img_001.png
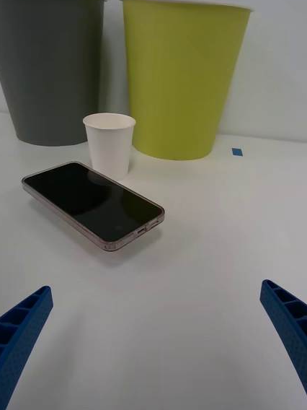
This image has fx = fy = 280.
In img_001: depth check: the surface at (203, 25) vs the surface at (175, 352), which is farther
The surface at (203, 25).
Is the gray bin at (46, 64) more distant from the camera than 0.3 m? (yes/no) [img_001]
Yes.
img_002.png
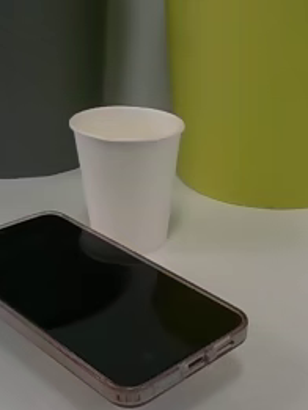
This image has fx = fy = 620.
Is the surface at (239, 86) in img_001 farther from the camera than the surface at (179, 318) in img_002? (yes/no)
Yes.
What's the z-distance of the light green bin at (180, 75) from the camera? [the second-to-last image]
0.414 m.
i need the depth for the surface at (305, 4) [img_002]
0.425 m.
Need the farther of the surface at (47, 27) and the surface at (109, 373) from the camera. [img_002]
The surface at (47, 27).
